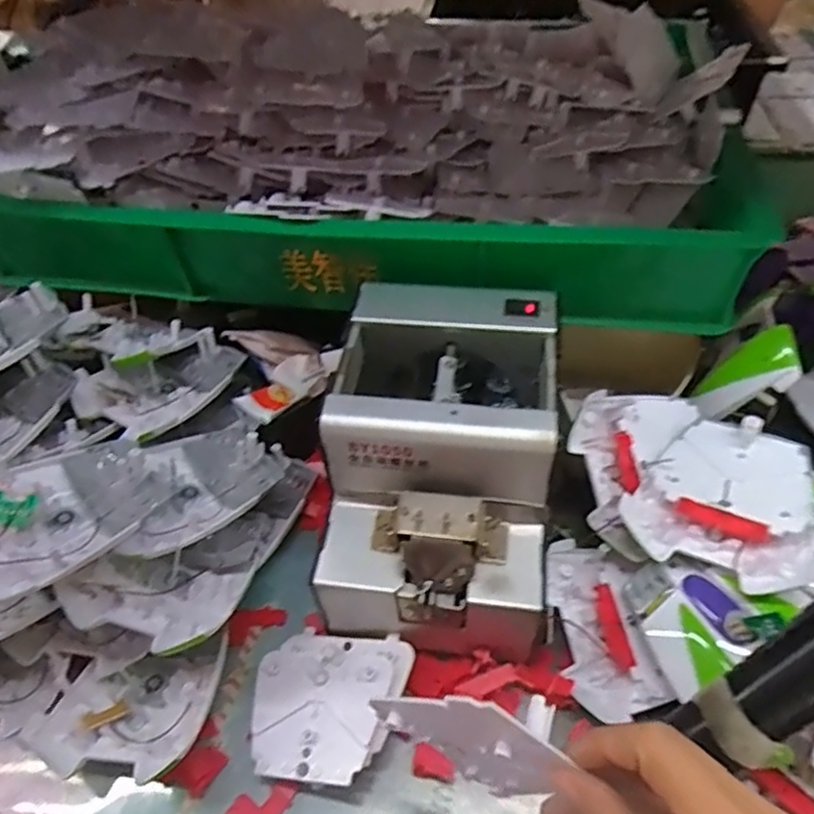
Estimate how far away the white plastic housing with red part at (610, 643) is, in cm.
38.0
